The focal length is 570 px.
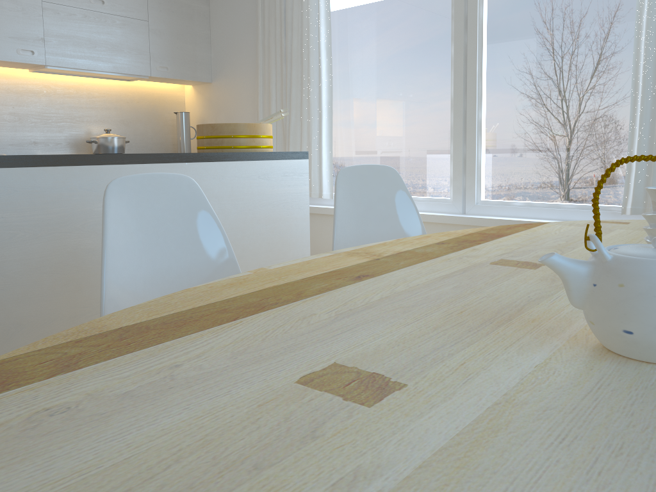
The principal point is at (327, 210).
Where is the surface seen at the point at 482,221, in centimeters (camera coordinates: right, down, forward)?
(91, 7, 335)

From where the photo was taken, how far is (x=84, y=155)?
197 cm

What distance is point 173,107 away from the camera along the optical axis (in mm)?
5037

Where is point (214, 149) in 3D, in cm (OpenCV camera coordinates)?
(-54, -29, 268)

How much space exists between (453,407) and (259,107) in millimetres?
4096

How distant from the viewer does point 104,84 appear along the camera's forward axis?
14.9ft

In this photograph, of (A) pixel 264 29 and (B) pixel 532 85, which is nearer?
(B) pixel 532 85

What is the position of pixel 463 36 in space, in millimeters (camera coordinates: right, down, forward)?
(822, -1055, 3438)

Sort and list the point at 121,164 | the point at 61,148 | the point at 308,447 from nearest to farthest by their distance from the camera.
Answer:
the point at 308,447, the point at 121,164, the point at 61,148

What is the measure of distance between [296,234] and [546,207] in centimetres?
146

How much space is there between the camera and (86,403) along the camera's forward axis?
1.65 feet

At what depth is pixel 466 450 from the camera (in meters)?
0.42

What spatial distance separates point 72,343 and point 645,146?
281 cm

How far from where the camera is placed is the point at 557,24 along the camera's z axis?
3120 millimetres

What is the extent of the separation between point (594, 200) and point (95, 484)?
530 millimetres

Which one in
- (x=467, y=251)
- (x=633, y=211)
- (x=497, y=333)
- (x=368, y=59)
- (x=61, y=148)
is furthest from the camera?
(x=61, y=148)

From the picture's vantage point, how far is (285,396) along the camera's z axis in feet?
1.68

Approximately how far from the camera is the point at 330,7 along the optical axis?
3961mm

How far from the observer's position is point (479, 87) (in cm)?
342

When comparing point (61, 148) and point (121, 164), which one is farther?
point (61, 148)

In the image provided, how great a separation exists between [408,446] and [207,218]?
1140mm

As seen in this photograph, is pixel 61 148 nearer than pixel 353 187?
No

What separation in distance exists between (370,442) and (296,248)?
242 cm
